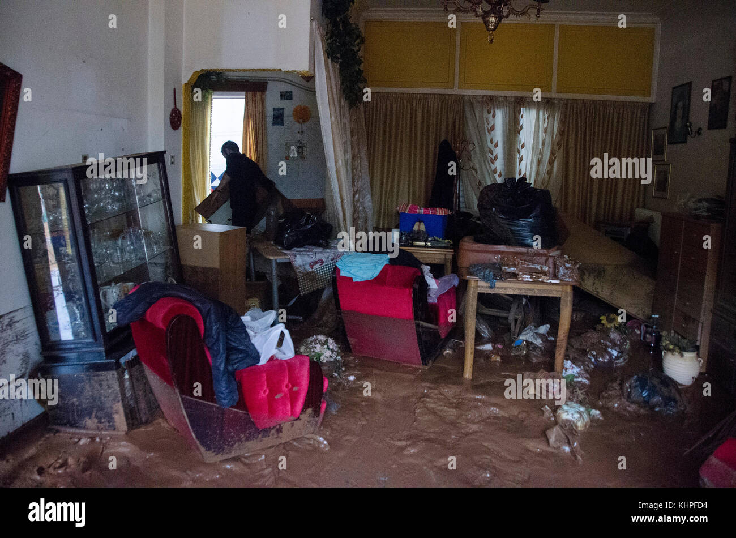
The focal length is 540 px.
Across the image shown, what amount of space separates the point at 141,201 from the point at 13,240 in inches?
46.7

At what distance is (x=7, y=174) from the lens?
2979 mm

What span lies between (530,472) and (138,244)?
3187mm

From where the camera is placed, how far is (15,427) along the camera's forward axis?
3172mm

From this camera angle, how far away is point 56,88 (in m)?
3.36

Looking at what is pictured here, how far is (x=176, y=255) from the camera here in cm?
441

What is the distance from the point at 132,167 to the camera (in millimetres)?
4004

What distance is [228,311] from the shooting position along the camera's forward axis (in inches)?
110

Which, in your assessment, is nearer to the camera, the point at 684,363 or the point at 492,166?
the point at 684,363

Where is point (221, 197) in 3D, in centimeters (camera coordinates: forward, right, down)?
(575, -157, -77)

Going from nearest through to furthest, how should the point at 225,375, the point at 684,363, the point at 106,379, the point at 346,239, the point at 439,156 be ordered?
1. the point at 225,375
2. the point at 106,379
3. the point at 684,363
4. the point at 346,239
5. the point at 439,156

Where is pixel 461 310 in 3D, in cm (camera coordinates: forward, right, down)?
(569, 99, 43)

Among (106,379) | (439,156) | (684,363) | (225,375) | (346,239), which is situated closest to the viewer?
(225,375)

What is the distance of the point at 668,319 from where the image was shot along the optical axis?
5.05 metres

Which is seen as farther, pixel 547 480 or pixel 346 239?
pixel 346 239

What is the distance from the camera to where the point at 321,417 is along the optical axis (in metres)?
3.46

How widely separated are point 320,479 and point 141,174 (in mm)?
2764

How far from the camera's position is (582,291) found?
649 cm

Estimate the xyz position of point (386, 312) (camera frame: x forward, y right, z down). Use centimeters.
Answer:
(412, 14, 34)

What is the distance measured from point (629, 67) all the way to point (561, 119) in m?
1.14

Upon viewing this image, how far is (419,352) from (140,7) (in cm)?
353

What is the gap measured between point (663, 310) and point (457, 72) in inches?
173
